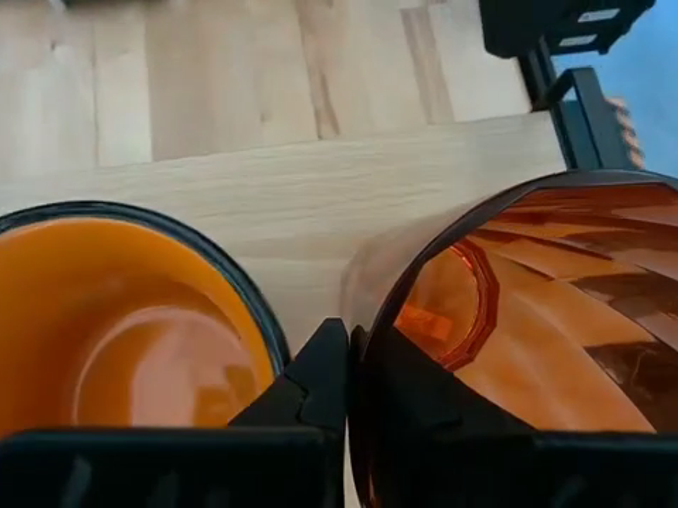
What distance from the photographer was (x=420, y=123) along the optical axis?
0.411 metres

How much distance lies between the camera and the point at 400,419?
68 mm

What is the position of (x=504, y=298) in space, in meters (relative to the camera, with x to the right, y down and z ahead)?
(0.052, 0.014, 0.148)

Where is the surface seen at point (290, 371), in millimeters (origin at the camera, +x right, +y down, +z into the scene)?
(-8, 19, 74)

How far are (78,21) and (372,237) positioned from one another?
0.389 metres

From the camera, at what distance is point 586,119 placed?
0.710 ft

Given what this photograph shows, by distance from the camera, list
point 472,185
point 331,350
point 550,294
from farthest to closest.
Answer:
point 472,185 > point 550,294 > point 331,350

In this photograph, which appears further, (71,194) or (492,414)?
(71,194)

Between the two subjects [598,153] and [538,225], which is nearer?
[538,225]

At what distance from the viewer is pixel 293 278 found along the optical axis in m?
0.217

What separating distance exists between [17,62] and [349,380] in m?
0.485

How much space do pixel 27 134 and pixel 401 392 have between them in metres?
0.446

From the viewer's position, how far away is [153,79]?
1.338 ft

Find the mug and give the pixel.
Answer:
[67,339]

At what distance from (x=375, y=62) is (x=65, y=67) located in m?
0.286

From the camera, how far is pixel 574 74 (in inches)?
8.52

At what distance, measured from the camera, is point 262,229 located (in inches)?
8.76

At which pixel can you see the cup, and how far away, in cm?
(562, 325), 14.2 cm

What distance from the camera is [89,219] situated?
0.122 meters
